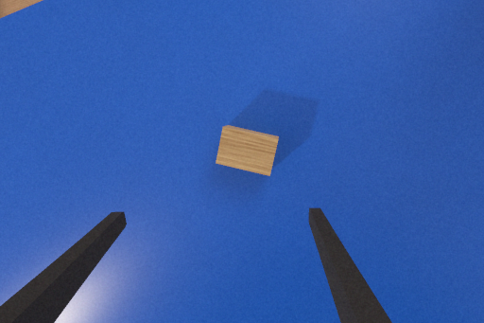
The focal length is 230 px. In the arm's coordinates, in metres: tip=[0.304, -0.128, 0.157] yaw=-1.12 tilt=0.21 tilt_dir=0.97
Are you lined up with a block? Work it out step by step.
Block: pixel (247, 150)
Going straight down, the gripper lands at: (247, 165)
Offset right in the image ≈ 0.000 m
Offset up in the image ≈ 0.014 m
Image right, in the arm's axes = (cos(yaw), sin(yaw)) = (cos(-1.12), sin(-1.12)) = (0.436, -0.900)
Image up, in the arm's axes = (-sin(yaw), cos(yaw)) = (0.900, 0.436)
Move = offset right × image right + offset up × image up = 0.000 × (0.436, -0.900) + 0.014 × (0.900, 0.436) = (0.013, 0.006) m
Goal = tip + move = (0.304, -0.128) + (0.013, 0.006) = (0.317, -0.122) m
Length of the move = √(0.013² + 0.006²) = 0.014 m
Lined up (within 0.02 m)? 0.014 < 0.02, so yes
